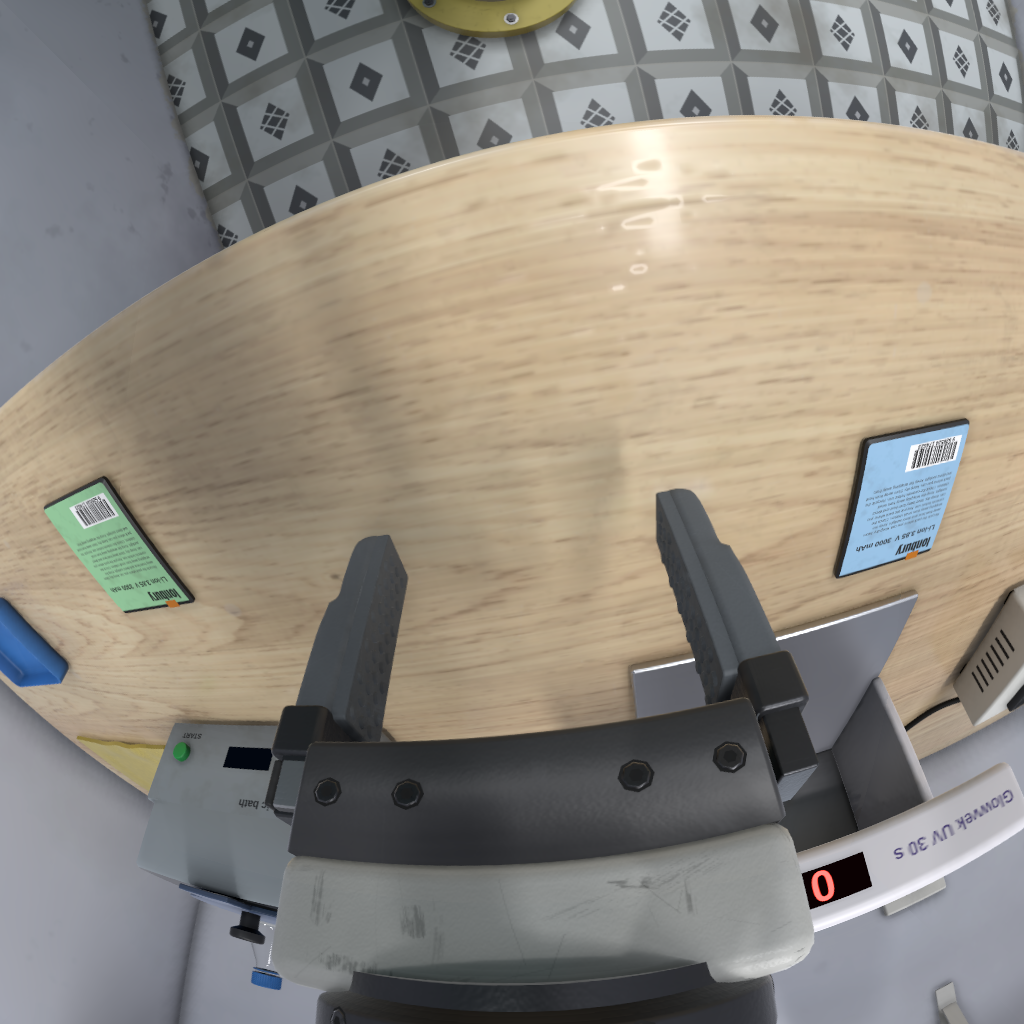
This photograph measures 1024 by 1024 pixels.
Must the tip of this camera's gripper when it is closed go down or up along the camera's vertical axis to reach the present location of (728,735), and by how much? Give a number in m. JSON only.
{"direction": "down", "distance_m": 0.024}

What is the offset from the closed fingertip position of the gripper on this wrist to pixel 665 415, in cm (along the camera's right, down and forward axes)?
(4.6, -3.8, 2.3)

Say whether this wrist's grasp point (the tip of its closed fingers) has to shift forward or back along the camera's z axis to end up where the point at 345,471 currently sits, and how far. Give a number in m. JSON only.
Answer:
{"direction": "forward", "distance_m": 0.035}

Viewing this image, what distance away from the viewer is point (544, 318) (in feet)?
0.440

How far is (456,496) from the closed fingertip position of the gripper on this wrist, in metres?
0.049

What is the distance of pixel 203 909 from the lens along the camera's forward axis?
0.462m

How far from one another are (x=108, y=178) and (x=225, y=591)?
0.874 meters

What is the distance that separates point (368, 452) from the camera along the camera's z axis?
161 mm

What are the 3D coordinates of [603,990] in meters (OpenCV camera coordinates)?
(0.009, 0.046, 0.032)

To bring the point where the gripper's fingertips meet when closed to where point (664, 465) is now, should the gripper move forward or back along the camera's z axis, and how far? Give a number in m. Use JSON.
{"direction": "forward", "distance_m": 0.034}

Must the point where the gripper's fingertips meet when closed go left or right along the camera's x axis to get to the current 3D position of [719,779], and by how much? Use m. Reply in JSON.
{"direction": "right", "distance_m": 0.024}

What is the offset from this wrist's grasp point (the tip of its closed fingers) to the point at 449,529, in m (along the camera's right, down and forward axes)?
(-0.026, 0.000, 0.051)

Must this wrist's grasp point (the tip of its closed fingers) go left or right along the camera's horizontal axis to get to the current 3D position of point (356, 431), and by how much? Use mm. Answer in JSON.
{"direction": "left", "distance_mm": 54}

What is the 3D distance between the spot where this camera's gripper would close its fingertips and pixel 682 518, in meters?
0.041

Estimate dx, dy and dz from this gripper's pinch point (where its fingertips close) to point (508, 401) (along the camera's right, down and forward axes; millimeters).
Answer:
(-4, -40, 20)

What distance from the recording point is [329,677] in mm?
92

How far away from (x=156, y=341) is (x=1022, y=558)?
468 mm

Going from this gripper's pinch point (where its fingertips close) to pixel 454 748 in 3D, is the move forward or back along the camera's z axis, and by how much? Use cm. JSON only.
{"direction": "back", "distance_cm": 6.4}

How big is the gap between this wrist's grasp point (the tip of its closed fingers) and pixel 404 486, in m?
0.058

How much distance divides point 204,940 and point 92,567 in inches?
26.01
